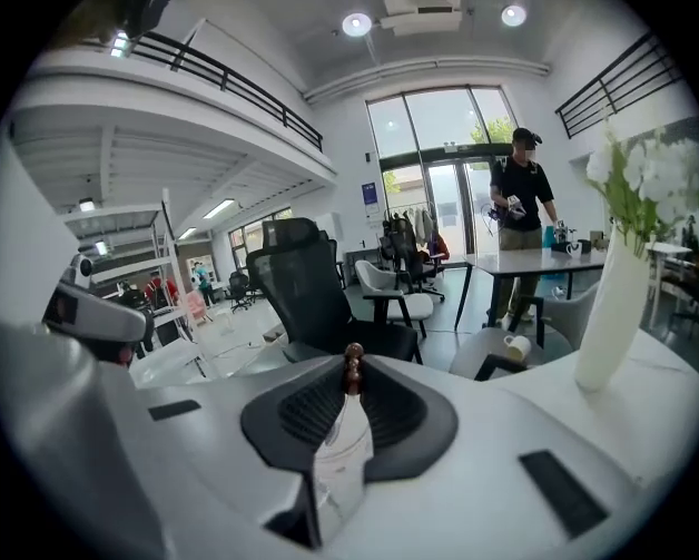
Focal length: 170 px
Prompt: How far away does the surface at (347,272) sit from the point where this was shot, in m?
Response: 3.984 meters

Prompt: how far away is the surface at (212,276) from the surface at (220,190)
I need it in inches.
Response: 168.4 inches

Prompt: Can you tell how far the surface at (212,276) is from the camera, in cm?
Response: 538.8 centimeters

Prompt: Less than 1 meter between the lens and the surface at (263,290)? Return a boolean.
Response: True

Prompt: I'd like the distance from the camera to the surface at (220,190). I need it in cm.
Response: 252.8 centimeters

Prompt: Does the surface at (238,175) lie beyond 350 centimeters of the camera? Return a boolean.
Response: False

